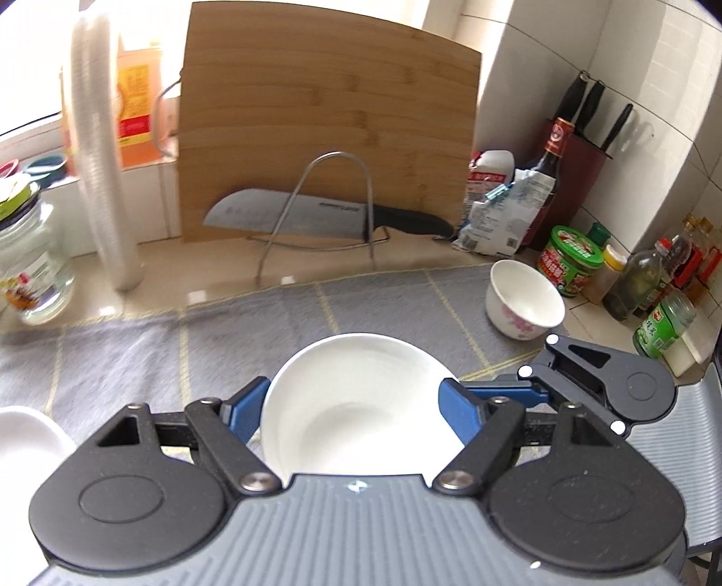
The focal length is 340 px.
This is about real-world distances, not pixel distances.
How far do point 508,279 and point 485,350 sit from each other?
4.47 inches

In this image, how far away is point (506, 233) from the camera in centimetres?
46.9

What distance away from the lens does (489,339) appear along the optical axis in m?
0.377

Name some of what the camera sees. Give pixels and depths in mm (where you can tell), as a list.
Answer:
- cutting board [325, 112]: 303 mm
- grey cloth [181, 351]: 281 mm
- bench [181, 270]: 354 mm
- knife [289, 217]: 335 mm
- small flowered bowl [525, 306]
- white bowl [357, 397]: 156 mm

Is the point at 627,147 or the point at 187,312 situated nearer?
the point at 187,312

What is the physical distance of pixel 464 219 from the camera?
489mm

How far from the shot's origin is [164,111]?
29.7cm

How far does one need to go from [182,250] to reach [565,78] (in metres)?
0.683

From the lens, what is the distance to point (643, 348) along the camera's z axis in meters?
0.415

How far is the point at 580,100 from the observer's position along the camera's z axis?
0.396m

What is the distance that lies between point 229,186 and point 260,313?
13.2 cm

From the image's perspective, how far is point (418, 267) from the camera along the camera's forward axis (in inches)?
17.44

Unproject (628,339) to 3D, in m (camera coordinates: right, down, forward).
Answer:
(0.480, 0.066, 0.449)

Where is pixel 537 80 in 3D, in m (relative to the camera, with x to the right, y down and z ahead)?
(0.300, -0.371, 0.410)

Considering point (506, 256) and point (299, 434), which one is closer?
point (299, 434)

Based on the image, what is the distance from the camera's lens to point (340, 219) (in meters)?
0.358

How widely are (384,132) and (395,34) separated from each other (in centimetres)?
12.3

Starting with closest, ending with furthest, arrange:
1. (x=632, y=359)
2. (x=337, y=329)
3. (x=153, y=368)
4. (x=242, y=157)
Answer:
1. (x=632, y=359)
2. (x=153, y=368)
3. (x=242, y=157)
4. (x=337, y=329)
